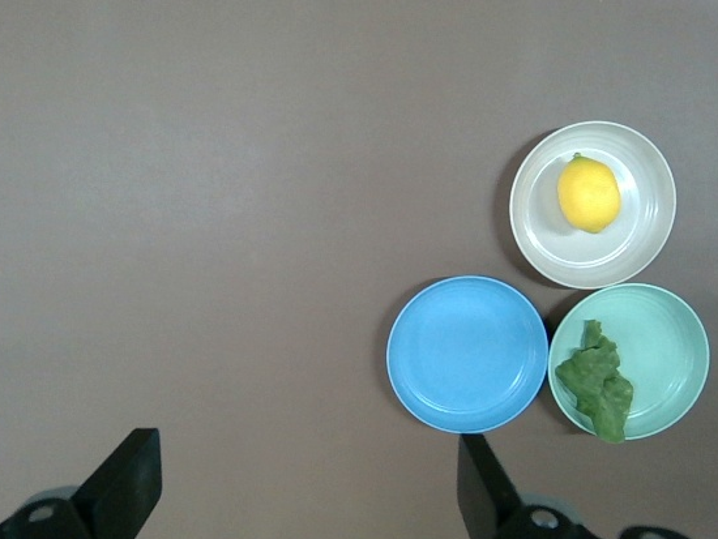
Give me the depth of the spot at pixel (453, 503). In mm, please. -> ~664 millimetres
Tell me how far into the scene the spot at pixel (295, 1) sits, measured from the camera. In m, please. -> ~0.592 metres
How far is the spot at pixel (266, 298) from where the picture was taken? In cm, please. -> ~63.0 centimetres
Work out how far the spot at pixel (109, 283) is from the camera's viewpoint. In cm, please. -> ~62.2 centimetres
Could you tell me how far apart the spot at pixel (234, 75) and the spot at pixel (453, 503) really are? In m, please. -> ~0.607 metres
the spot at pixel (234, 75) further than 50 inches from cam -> no
